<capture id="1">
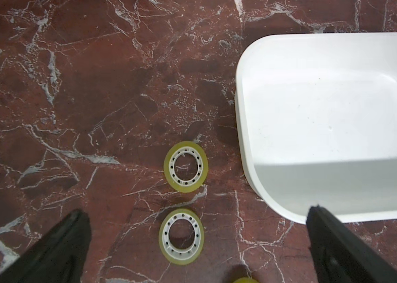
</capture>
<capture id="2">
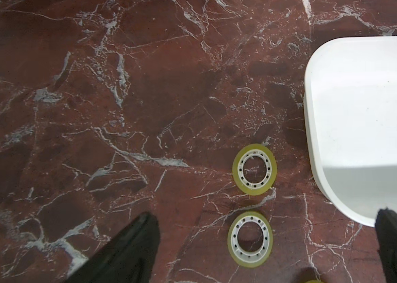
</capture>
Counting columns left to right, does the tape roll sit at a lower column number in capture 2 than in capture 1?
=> No
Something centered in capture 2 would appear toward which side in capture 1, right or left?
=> Left
